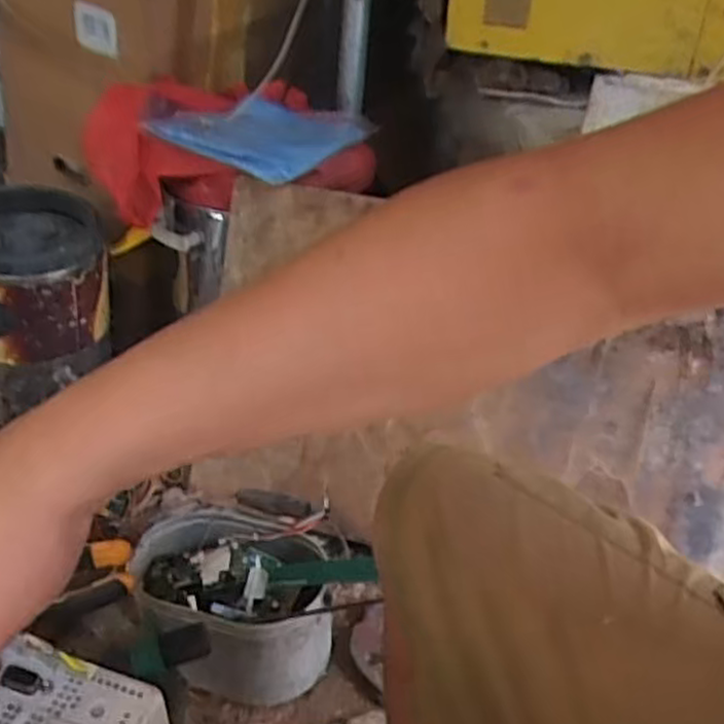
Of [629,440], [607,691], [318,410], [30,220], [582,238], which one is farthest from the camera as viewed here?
[30,220]

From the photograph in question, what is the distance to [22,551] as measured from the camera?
266mm

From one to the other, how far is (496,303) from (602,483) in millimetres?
841

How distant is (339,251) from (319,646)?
2.353 ft

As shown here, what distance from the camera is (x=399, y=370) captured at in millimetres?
274

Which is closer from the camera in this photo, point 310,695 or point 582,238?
point 582,238

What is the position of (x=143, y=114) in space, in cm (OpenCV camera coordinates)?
(-33.6, -38.0, 116.5)

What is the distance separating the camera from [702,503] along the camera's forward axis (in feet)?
3.243

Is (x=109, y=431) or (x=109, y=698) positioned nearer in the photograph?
(x=109, y=431)

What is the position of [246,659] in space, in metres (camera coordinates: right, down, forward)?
(-0.128, 0.329, 0.839)

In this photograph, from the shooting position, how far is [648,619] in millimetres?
418

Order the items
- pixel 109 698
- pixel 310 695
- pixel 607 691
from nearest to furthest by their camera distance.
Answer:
1. pixel 109 698
2. pixel 607 691
3. pixel 310 695

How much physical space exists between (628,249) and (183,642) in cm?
38.9

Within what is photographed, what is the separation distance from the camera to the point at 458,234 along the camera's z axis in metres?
0.252

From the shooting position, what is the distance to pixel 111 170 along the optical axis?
1.134 metres

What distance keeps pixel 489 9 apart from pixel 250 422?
51.12 inches

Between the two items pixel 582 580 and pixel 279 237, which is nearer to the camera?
pixel 582 580

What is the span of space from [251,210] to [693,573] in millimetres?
869

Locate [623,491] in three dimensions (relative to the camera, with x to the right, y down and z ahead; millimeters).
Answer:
(357, 176, 1035)

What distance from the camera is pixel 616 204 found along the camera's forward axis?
0.831ft

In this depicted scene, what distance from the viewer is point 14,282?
3.740ft

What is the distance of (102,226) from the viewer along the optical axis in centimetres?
132.0

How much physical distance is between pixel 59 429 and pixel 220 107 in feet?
4.030
